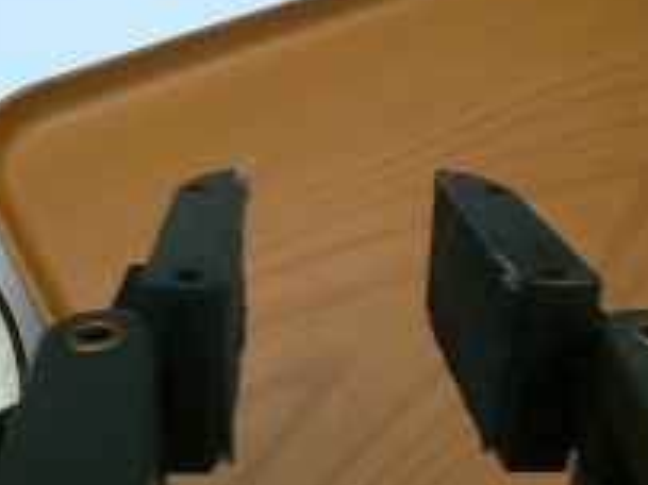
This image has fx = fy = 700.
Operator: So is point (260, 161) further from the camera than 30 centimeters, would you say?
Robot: no
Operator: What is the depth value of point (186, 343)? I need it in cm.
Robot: 7.8 centimeters
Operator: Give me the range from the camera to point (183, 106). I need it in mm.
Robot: 242 millimeters
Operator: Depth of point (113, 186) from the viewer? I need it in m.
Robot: 0.215 meters
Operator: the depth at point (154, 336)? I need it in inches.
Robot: 3.1 inches
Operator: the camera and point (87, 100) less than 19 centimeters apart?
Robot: no
